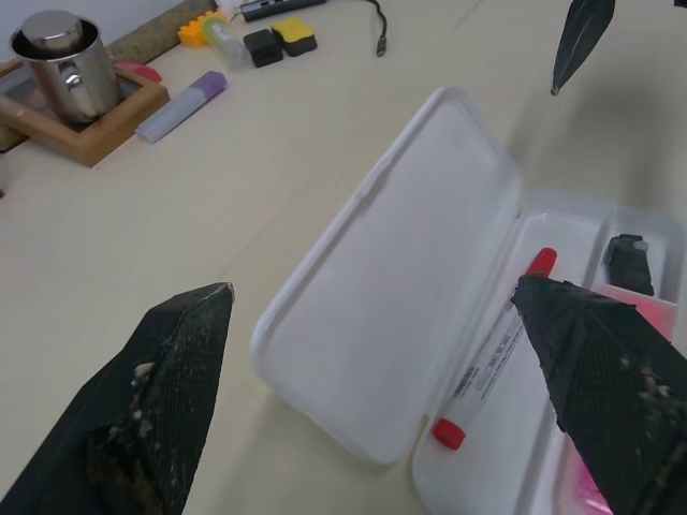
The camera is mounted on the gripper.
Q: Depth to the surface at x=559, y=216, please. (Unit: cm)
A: I'd estimate 27.1 cm.
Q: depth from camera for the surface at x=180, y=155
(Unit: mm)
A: It's about 404 mm away.
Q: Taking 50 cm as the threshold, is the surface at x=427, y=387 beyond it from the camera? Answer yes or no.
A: no
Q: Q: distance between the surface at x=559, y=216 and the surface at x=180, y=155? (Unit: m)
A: Around 0.332 m.
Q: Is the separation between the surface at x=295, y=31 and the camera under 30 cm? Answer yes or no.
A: no
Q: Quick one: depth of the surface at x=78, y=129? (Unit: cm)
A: Estimated at 41.8 cm.
